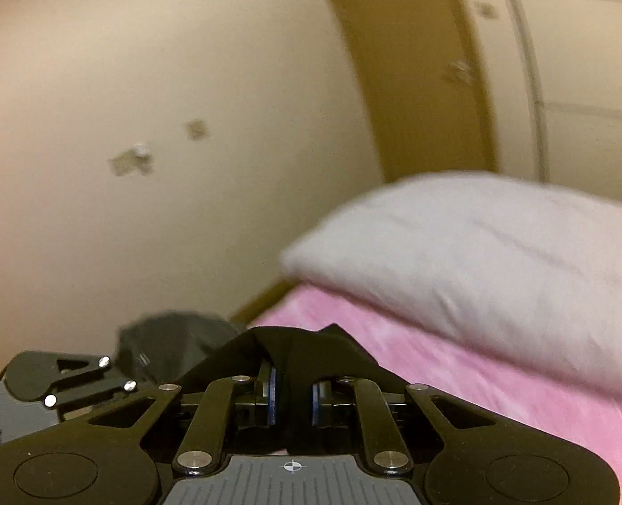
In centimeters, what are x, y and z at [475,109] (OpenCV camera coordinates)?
(90.5, -79.5, 156.6)

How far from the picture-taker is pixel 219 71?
1.46 m

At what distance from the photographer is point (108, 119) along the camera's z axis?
1182mm

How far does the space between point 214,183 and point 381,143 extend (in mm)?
1194

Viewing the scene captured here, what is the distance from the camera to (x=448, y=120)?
1715 millimetres

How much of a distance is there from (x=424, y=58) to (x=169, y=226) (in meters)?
1.63

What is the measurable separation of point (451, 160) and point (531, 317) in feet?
5.45

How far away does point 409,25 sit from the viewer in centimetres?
152.6

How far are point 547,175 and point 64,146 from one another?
2291 millimetres

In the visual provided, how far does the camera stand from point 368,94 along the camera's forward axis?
2014 mm

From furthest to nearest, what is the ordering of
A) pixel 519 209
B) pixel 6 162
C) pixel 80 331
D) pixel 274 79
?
pixel 274 79 > pixel 80 331 > pixel 6 162 > pixel 519 209

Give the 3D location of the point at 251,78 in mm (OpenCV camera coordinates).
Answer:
(-289, -924, 1578)

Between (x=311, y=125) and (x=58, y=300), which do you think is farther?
(x=311, y=125)

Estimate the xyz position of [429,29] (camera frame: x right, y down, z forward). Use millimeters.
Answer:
(672, -1231, 1460)

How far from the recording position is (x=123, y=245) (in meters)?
1.32

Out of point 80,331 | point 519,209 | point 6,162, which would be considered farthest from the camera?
point 80,331

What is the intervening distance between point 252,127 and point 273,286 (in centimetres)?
87.8

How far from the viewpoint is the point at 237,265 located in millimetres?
1717

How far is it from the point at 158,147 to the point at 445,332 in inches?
54.39

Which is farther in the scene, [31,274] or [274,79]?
[274,79]

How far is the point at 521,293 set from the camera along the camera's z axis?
43.1cm

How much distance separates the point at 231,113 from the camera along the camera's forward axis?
1.55 meters

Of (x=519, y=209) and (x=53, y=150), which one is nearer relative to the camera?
(x=519, y=209)
